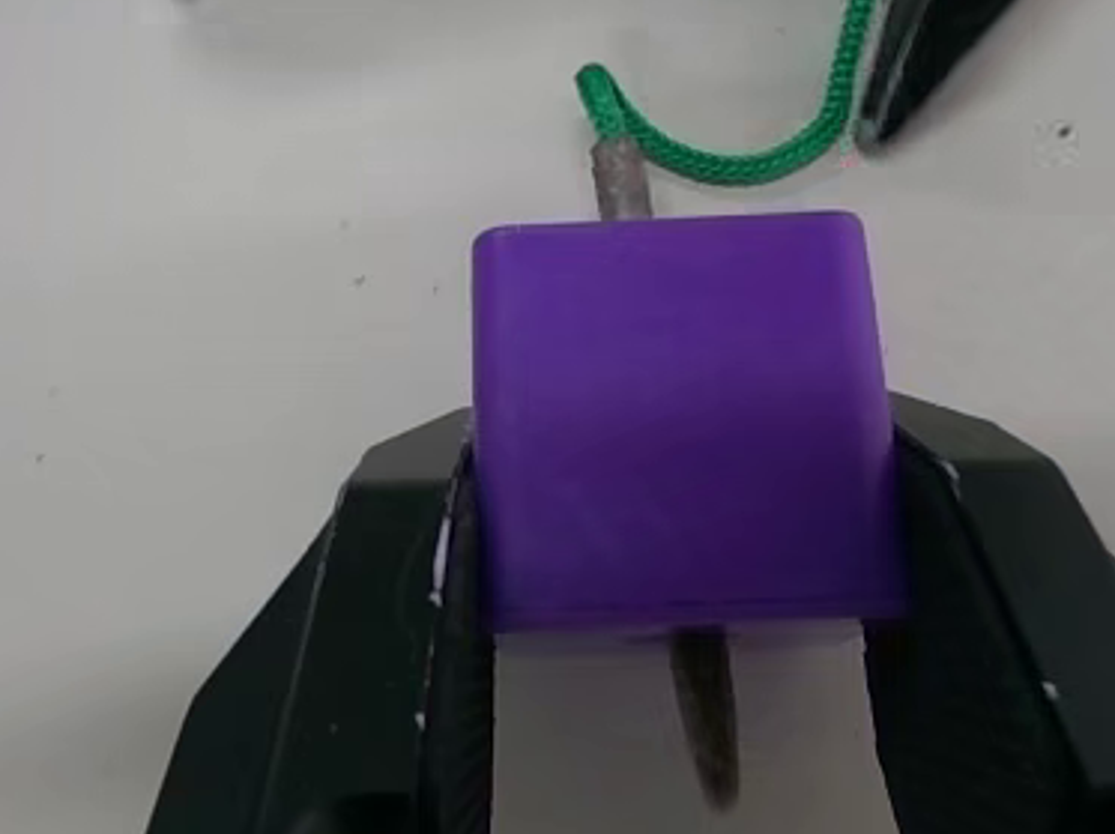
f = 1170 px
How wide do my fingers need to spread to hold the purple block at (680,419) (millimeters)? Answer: 28
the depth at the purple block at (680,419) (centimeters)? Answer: 8.0
